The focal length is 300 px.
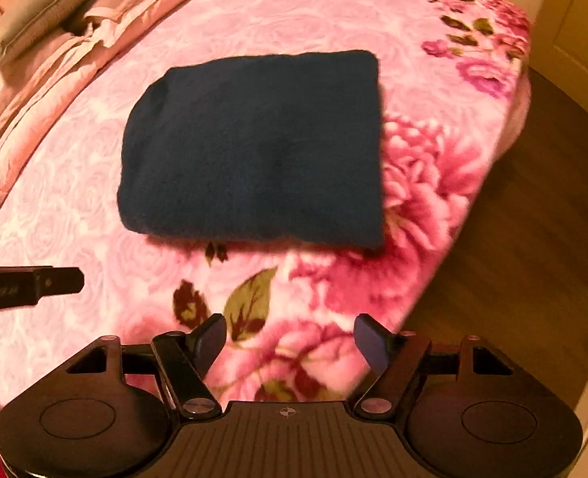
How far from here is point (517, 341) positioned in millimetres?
692

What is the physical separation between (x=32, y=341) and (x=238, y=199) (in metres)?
0.43

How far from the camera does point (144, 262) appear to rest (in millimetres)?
341

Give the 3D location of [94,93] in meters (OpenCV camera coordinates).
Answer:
(-0.427, -0.320, 0.486)

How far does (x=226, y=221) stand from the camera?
28.9cm

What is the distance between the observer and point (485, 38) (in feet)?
1.25

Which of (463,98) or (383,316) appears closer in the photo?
(383,316)

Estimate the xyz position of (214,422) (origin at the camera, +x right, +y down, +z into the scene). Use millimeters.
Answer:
(-16, 37, 50)

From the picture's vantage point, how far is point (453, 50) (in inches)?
14.80

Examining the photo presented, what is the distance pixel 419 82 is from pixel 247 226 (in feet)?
1.05

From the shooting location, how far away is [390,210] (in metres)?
0.30

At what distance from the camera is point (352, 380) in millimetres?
264

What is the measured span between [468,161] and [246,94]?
0.28 meters

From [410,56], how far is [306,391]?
479 millimetres

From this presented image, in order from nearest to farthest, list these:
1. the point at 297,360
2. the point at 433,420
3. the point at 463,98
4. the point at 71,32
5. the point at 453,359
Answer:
the point at 433,420, the point at 453,359, the point at 297,360, the point at 463,98, the point at 71,32

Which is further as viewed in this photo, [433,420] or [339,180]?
[339,180]

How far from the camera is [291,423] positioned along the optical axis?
0.05 m

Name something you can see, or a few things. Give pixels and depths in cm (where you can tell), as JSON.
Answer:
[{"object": "grey-green pillow", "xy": [42, 11]}, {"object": "pink rose-patterned blanket", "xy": [66, 218], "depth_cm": 39.3}, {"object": "folded dark blue garment", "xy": [256, 149], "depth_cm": 29.3}]
